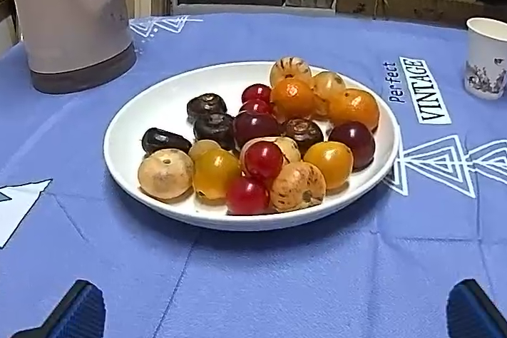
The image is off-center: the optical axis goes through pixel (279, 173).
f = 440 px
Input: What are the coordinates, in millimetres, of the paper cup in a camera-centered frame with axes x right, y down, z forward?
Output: (250, -141, 443)
